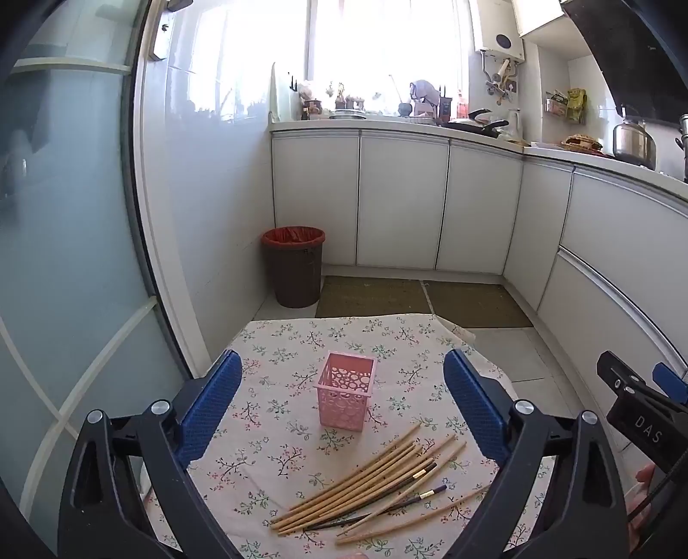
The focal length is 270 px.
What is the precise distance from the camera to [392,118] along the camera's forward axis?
1.446 m

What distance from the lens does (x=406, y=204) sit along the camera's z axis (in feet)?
3.779

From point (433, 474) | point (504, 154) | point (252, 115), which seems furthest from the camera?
point (504, 154)

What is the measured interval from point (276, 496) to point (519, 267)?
4.310 feet

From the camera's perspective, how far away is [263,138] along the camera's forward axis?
0.968m

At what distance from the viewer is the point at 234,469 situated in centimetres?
28.7

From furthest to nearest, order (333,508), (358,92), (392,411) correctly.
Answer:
(358,92), (392,411), (333,508)

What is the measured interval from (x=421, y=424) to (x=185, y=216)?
681 millimetres

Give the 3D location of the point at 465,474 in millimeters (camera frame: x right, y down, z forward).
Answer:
(178, 281, 280)

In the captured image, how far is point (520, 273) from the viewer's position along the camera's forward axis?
1.081m

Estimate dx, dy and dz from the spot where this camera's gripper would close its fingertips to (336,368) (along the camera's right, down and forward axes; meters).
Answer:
(-0.012, 0.101, 0.268)

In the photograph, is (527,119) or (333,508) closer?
(333,508)

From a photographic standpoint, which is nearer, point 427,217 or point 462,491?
point 462,491

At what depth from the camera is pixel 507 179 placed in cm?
103.2

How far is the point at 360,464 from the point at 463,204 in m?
1.153

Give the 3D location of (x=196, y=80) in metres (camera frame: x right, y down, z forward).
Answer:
(-0.381, -0.518, 0.454)

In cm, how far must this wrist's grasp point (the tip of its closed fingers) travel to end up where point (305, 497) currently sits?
28.8

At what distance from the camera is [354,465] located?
1.018ft

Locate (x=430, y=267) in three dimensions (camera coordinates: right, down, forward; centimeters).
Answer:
(43.9, -6.9, 129.7)

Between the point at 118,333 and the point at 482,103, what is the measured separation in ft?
6.675

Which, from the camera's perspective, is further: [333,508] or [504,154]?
[504,154]

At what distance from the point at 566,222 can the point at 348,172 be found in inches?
37.15

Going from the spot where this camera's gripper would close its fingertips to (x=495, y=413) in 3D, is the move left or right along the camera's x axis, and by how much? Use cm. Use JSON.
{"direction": "right", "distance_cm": 4.9}

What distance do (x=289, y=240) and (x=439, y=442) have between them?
103.5 centimetres

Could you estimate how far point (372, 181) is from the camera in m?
1.116

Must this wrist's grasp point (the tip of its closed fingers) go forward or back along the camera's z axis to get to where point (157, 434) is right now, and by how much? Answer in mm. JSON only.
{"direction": "back", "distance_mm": 78}

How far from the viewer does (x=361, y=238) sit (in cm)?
125.1
